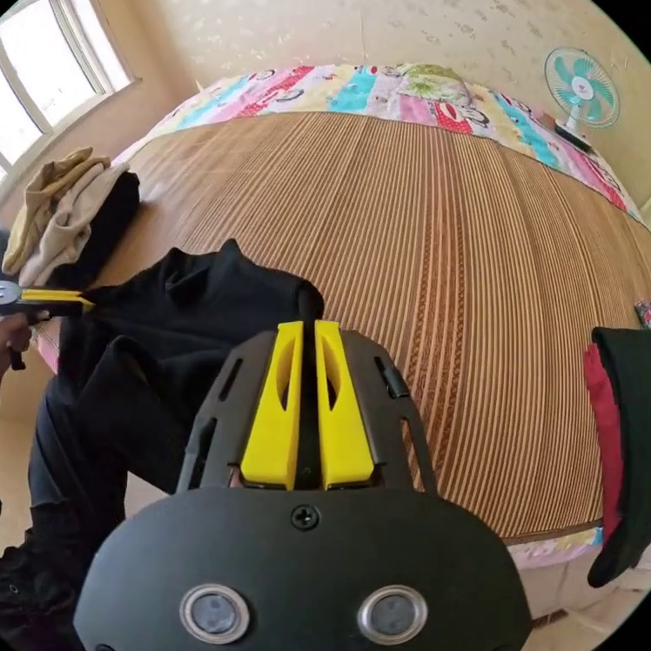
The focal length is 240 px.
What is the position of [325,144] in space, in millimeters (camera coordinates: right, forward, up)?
(11, 561, 493)

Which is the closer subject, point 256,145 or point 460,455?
point 460,455

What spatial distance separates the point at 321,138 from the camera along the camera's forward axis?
57.7cm

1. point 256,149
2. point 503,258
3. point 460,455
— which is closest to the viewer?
point 460,455

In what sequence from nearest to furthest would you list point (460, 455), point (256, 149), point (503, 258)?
point (460, 455) < point (503, 258) < point (256, 149)

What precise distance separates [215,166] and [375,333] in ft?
2.107

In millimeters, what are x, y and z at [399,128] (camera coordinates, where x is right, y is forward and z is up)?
(243, 598, 606)

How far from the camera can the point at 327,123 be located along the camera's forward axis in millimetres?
623

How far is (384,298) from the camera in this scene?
0.362 meters

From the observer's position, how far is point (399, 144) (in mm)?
553

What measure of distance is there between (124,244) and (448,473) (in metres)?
0.817

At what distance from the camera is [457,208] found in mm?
437

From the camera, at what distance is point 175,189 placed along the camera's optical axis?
21.54 inches

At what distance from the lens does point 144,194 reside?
57.1 cm

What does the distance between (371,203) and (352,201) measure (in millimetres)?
38

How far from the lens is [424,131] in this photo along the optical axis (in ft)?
1.930

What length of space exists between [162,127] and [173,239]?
1100mm

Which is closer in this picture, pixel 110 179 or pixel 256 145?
pixel 110 179

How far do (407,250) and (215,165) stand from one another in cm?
58.5

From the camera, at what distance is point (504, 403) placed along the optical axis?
0.950 ft

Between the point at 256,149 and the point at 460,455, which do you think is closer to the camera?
the point at 460,455

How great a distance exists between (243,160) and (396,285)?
0.548m

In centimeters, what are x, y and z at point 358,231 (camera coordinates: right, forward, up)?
(6.1, 42.3, 16.8)
